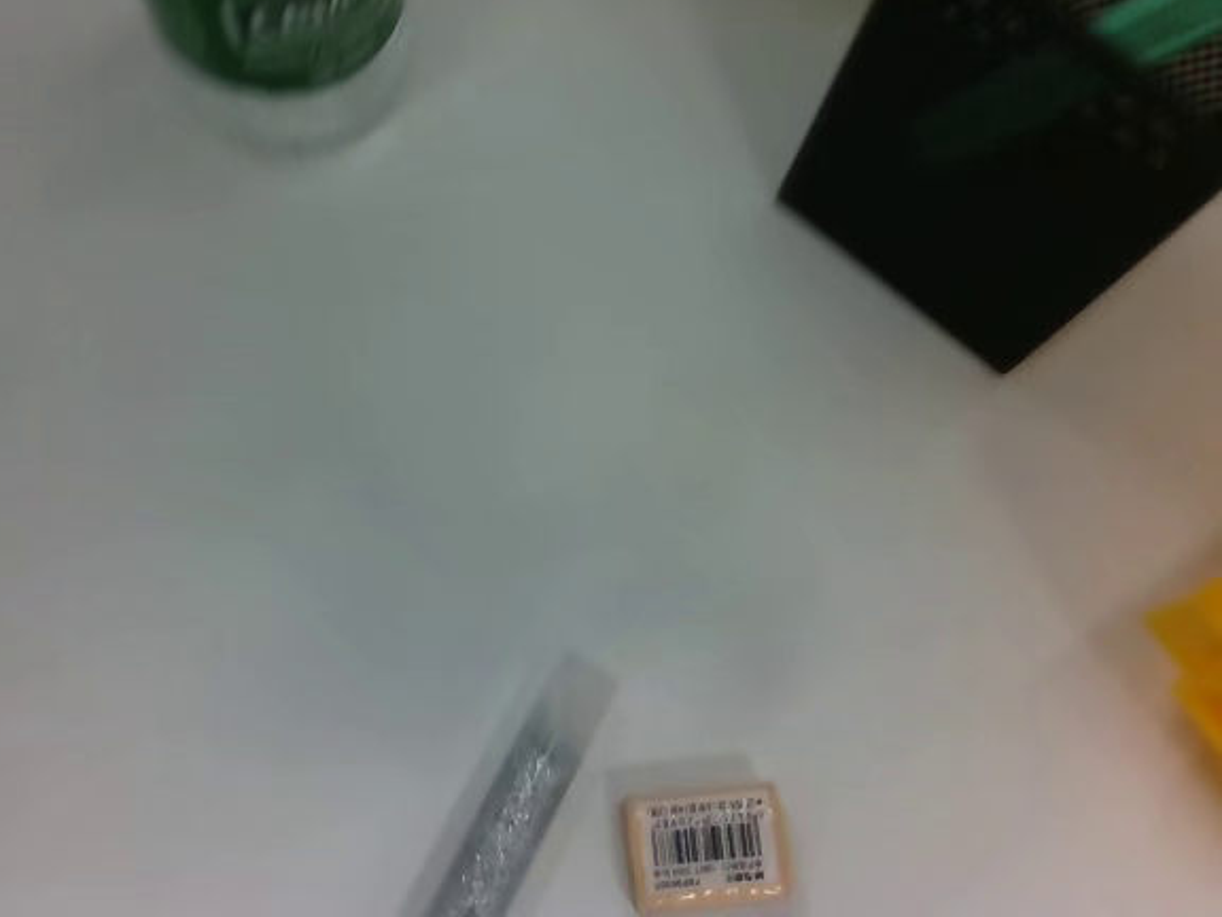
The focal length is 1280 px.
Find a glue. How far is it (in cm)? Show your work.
Pixel: (501, 833)
Opposite edges: (490, 781), (554, 815)
Apparent span = sqrt((554 - 490)^2 + (815 - 781)^2) = 72 px
Actual span ≈ 1.5 cm
Distance from the camera = focal length * actual span / apparent span = 1280 * 1.5 / 72 = 26.7 cm
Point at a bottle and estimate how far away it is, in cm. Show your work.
Pixel: (278, 5)
Opposite edges: (155, 24), (404, 24)
Apparent span = 404 - 155 = 249 px
Actual span ≈ 5.4 cm
Distance from the camera = focal length * actual span / apparent span = 1280 * 5.4 / 249 = 27.8 cm
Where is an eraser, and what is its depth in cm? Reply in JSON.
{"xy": [709, 843], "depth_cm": 25.7}
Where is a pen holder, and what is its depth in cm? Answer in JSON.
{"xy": [1010, 175], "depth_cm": 25.3}
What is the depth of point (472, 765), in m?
0.272
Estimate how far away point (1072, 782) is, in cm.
28.0
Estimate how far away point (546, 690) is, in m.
0.278
